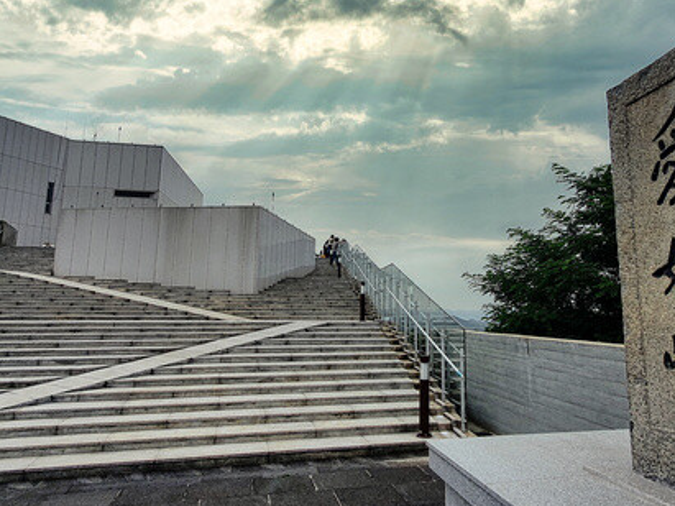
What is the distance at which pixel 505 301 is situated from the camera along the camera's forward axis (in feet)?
59.1

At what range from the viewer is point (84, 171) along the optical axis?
116 feet

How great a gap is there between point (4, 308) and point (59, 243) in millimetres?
7492

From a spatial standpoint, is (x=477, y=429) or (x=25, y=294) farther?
(x=25, y=294)

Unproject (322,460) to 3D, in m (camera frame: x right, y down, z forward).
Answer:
(-0.15, 2.62, 6.26)

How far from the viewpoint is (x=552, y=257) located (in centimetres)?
1577

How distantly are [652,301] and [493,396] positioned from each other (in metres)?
6.56

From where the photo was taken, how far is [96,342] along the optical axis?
10743mm

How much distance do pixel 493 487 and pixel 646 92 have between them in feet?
8.91

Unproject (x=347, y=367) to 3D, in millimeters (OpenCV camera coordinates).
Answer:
(235, 2198, 9440)

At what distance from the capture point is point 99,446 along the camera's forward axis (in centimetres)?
647

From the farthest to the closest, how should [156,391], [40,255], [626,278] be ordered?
[40,255], [156,391], [626,278]

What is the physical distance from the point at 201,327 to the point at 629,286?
10.8 meters

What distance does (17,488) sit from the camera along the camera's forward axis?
5.55m

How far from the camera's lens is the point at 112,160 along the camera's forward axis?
3531 cm

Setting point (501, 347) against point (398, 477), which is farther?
point (501, 347)

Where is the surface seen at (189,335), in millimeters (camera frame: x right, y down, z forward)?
(-3354, 1897, 11562)

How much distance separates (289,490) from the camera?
5.24 metres

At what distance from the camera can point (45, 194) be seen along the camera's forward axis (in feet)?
113

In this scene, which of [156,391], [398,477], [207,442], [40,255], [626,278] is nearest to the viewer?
[626,278]

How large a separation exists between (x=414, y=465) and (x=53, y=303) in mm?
12153

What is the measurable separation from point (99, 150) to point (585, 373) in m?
36.5
